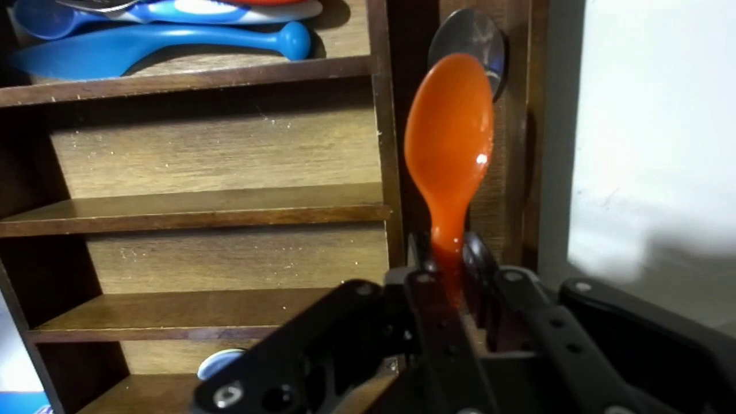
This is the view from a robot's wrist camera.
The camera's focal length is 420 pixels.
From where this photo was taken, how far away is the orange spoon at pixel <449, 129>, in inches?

Looking through the camera, the orange spoon at pixel <449, 129> is about 6.0 inches away.

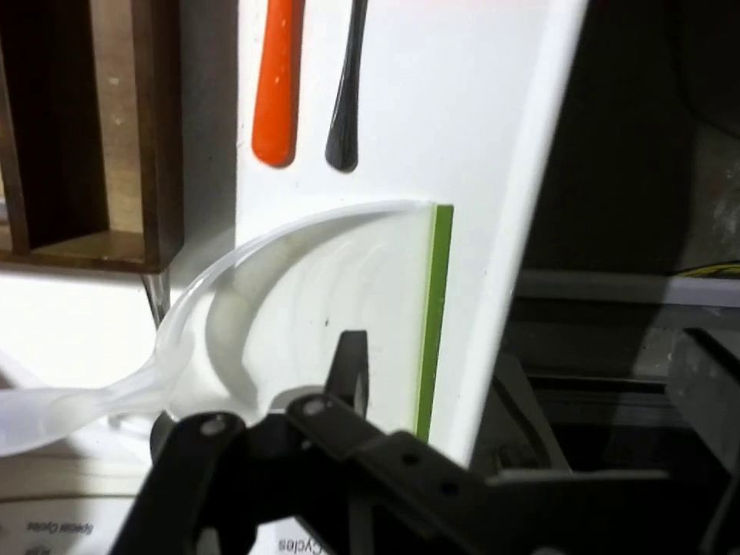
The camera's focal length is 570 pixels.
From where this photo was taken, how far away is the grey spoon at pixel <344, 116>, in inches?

Looking through the camera, the grey spoon at pixel <344, 116> is about 13.9 inches away.

